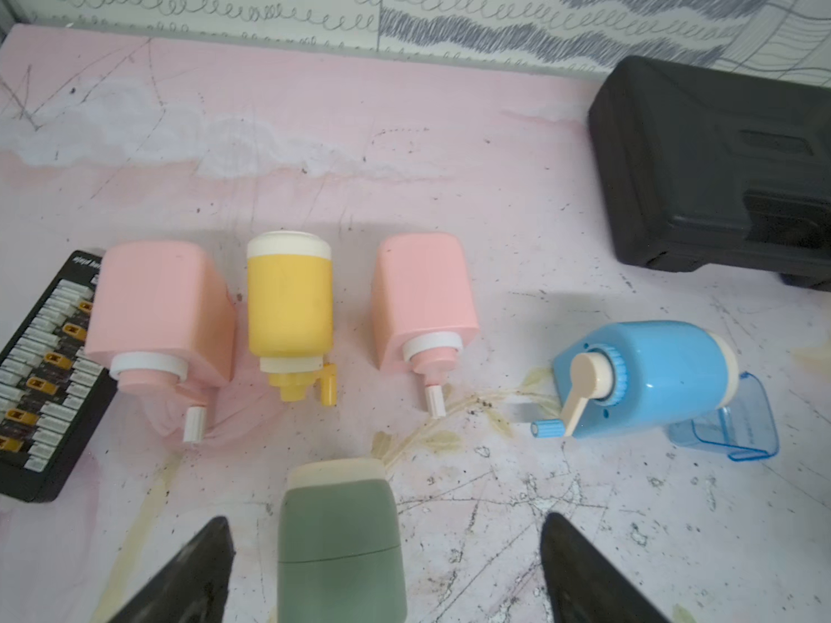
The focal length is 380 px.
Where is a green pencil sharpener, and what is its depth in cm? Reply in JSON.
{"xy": [340, 606], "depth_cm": 14.8}
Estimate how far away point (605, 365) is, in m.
0.21
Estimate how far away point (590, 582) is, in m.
0.07
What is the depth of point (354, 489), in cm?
16.7
